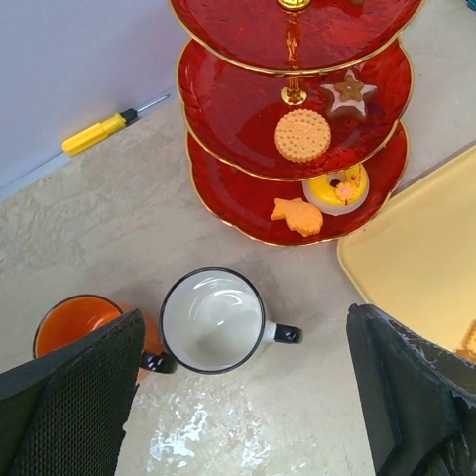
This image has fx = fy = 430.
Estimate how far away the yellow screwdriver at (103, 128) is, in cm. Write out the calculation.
True size ≈ 14.2 cm
Edge pixels: (64, 150), (167, 94)
Apparent size = √((167 - 64)² + (150 - 94)²) = 117 px
Depth = focal length · true size / apparent size = 430 · 14.2 / 117 = 52.2 cm
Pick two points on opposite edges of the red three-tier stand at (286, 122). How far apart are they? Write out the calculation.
True size ≈ 17.2 cm
Edge pixels: (186, 122), (401, 122)
Apparent size = 401 - 186 = 215 px
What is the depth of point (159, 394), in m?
0.432
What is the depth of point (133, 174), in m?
0.498
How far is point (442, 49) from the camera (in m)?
0.510
